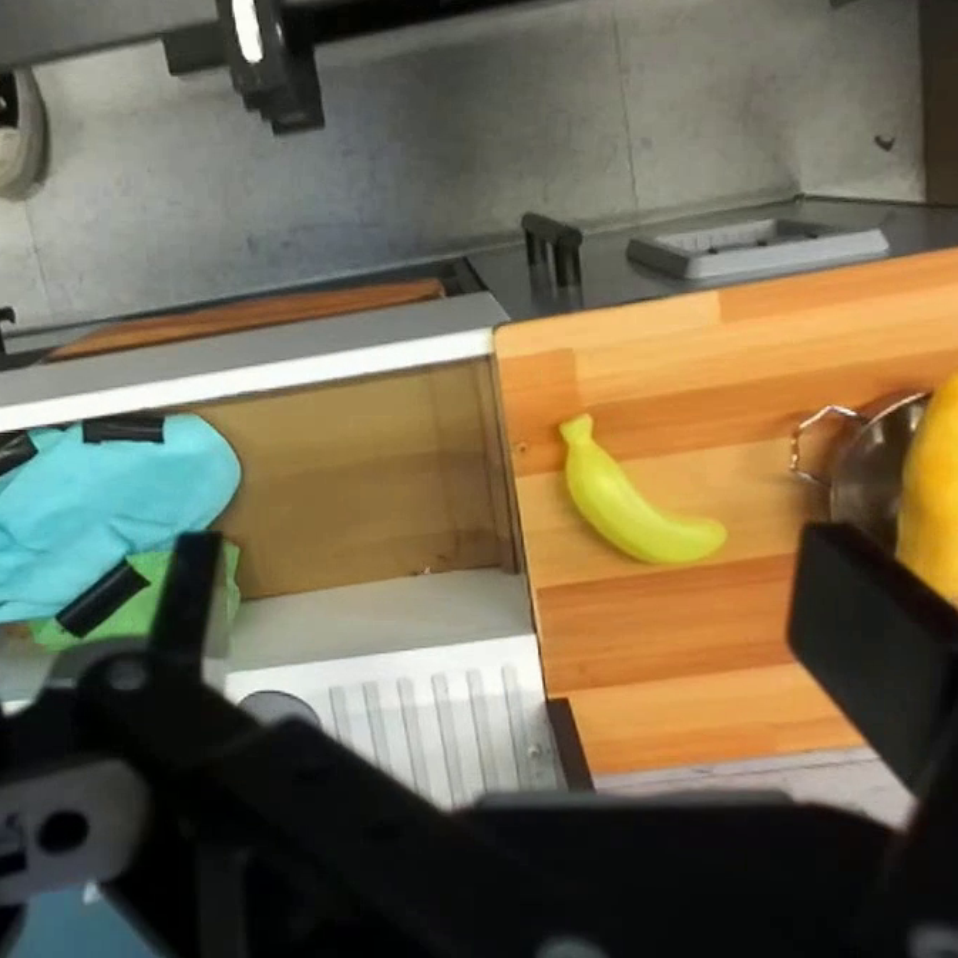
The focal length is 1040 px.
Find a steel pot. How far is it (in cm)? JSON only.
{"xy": [859, 487], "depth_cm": 49.8}
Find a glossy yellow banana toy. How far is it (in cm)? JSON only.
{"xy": [656, 537], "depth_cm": 49.8}
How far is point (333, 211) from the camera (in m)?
1.119
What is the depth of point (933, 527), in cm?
47.7
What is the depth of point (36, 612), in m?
0.590
